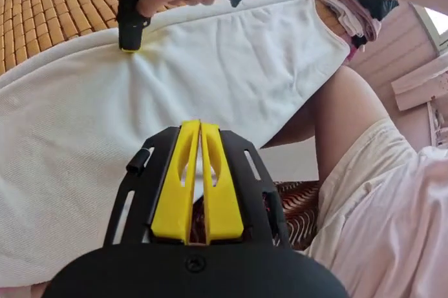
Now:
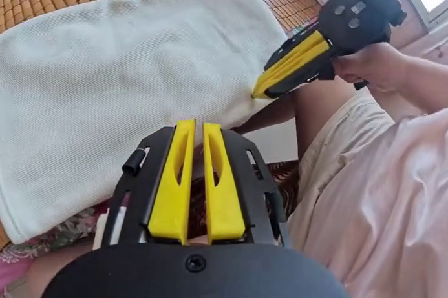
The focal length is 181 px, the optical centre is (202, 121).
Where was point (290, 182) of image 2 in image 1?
[310, 204]
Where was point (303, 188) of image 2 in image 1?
[325, 211]
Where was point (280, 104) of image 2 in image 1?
[299, 120]
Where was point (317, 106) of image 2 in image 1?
[341, 130]
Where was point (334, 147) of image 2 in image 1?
[358, 172]
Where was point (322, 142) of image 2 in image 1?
[345, 167]
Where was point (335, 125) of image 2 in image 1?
[359, 151]
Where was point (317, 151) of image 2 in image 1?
[341, 176]
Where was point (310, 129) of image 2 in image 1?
[332, 151]
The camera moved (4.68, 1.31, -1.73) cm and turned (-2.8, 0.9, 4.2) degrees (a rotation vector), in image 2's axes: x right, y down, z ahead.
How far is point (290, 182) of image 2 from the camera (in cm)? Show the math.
Match in image 1: (310, 204)
Lens distortion: too large to triangulate
Estimated depth ≈ 36.7 cm
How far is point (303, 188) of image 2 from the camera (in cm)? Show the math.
Match in image 1: (325, 211)
Lens distortion: too large to triangulate
Estimated depth ≈ 31.7 cm
